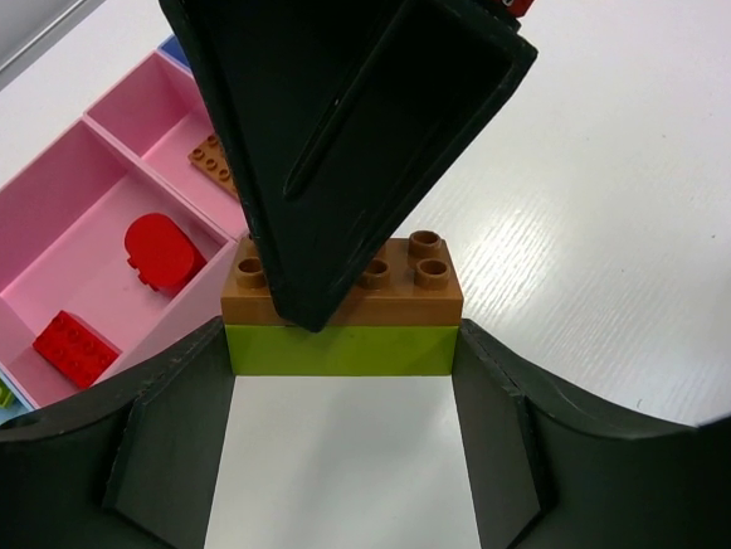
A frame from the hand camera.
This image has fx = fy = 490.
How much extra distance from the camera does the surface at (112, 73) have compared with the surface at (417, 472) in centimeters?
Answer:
14.3
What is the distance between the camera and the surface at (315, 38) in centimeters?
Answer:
9.6
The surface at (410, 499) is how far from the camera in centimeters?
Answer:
31.3
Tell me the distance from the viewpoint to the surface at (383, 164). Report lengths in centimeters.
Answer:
10.9
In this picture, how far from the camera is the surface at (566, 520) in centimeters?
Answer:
6.6
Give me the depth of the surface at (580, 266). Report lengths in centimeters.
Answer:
35.4
